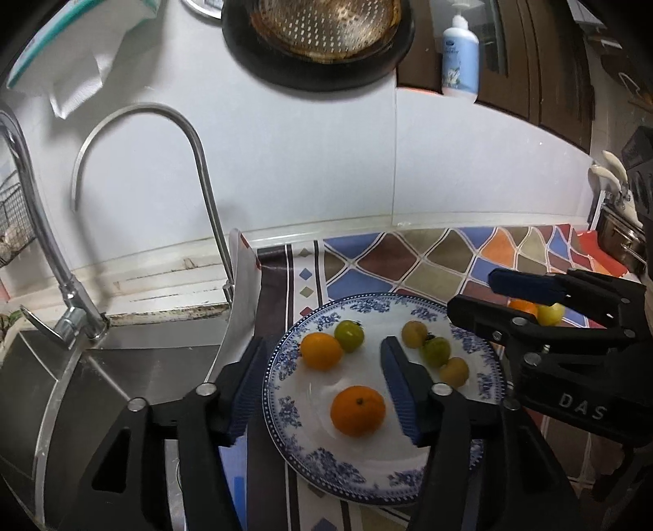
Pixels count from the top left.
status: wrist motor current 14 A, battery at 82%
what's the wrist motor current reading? 14 A
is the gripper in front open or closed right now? the gripper is open, with its jaws spread apart.
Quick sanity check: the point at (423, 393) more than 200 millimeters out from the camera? No
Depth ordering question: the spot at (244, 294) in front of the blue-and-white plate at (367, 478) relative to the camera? No
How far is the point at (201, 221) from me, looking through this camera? Approx. 312 millimeters
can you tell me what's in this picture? a kitchen counter with a blue-and-white plate of oranges and small green and brownish fruit next to a metal sink, with black robot grippers reaching in from the edges.
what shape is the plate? the plate is round.
